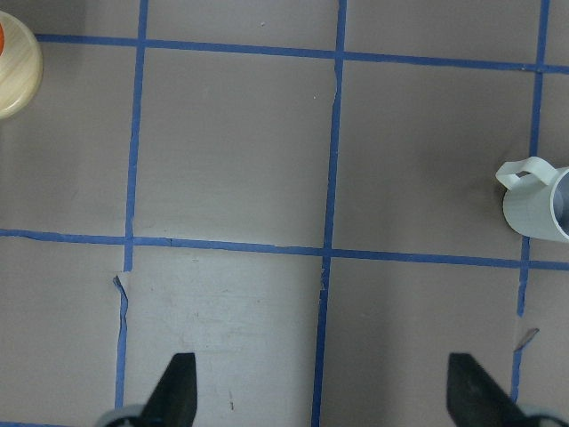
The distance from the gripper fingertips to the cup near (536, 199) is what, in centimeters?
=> Roughly 37.0 cm.
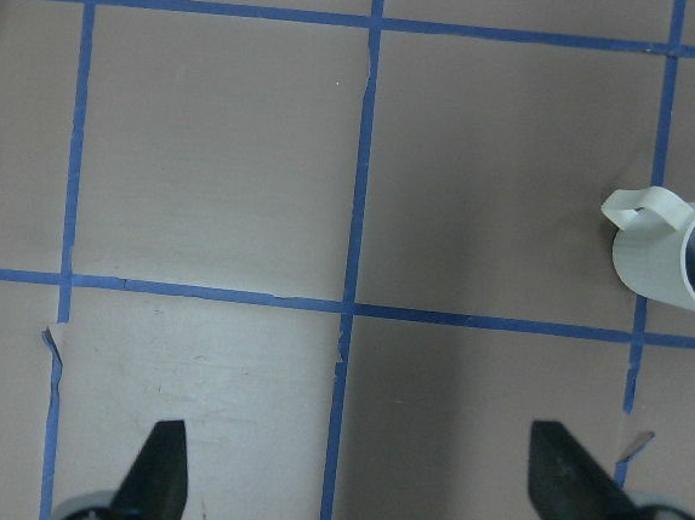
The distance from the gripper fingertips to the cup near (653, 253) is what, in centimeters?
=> Roughly 33.1 cm.
